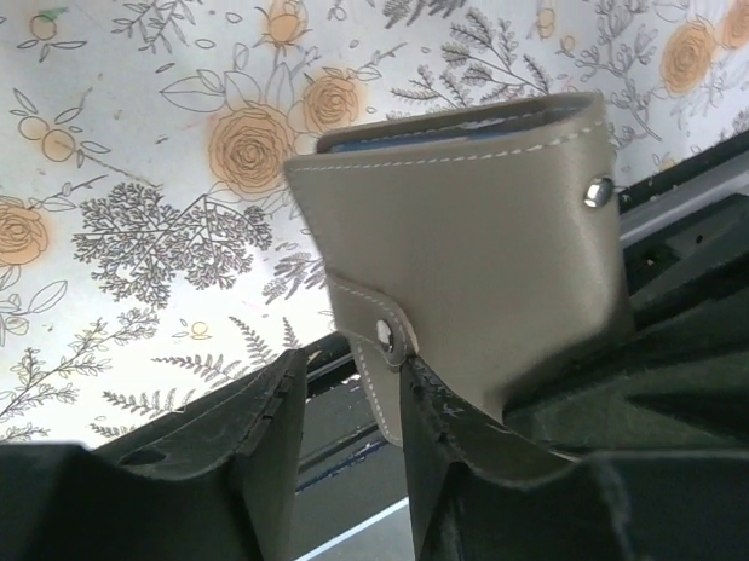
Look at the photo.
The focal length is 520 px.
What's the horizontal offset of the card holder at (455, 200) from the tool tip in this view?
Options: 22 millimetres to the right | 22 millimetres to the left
22 millimetres to the right
